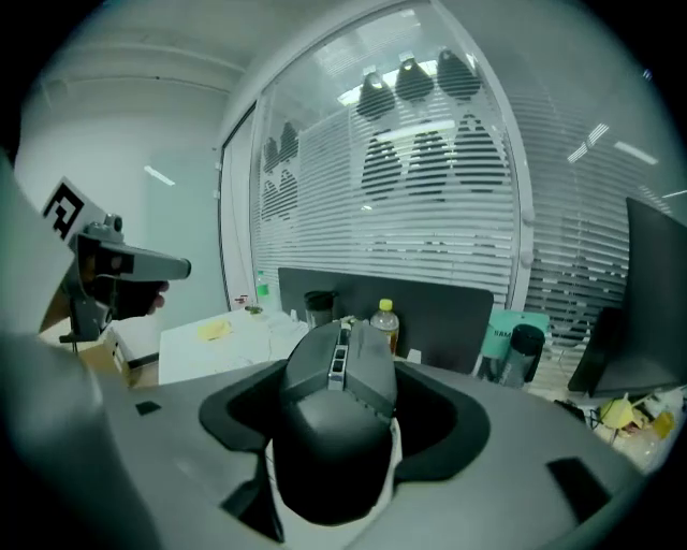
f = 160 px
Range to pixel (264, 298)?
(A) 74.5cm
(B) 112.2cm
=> A
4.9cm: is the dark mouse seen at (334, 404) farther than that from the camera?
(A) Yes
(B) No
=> A
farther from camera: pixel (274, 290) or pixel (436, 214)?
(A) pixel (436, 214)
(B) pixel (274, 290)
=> B
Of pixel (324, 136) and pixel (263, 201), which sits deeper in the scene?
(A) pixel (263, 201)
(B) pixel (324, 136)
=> A
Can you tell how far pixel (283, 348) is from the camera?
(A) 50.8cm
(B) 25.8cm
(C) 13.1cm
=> A
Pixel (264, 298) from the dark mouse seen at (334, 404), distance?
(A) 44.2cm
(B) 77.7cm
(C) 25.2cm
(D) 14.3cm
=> B
